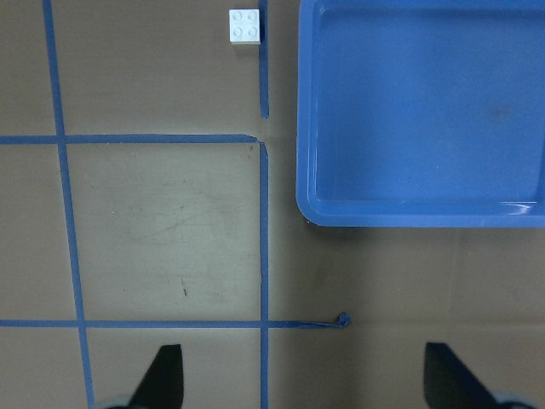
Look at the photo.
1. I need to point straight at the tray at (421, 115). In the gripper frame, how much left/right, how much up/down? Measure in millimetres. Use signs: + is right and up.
155, 128
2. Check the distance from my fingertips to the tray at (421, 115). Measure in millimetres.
376
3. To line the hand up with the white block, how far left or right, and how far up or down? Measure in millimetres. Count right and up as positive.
-49, 224
